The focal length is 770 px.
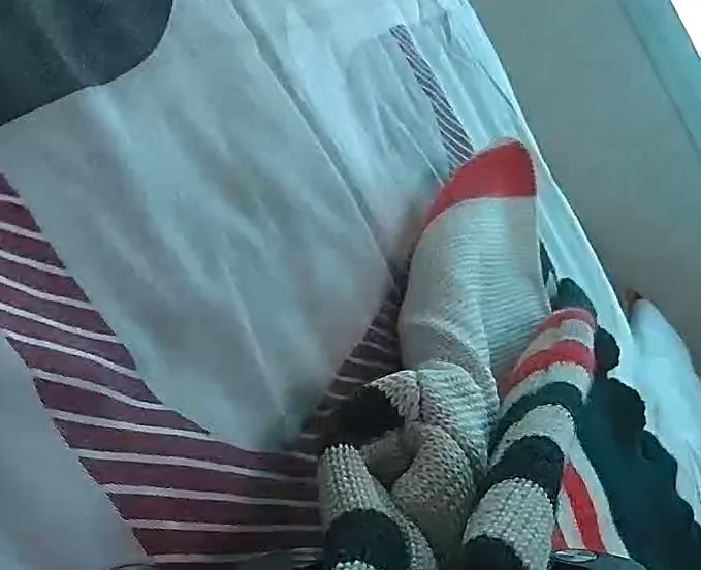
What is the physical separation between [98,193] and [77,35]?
33 millimetres

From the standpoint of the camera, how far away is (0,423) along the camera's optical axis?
94 mm

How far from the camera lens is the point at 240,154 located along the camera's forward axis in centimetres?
16.2

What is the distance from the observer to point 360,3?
27.4cm

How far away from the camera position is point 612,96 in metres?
1.812

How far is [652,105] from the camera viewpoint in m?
1.799

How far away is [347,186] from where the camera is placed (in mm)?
197

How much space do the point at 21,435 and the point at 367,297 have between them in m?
0.100

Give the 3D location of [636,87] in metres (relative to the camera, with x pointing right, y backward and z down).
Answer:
(0.698, -1.789, -0.503)

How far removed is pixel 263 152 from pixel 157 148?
36 mm

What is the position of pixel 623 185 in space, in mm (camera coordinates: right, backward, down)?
(694, -1894, -264)

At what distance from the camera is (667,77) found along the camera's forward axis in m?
1.765

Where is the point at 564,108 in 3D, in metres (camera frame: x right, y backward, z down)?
(0.524, -1.849, -0.446)

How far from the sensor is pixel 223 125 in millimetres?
161

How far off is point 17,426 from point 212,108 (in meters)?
0.086

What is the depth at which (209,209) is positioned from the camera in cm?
14.6

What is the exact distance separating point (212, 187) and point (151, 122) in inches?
0.72
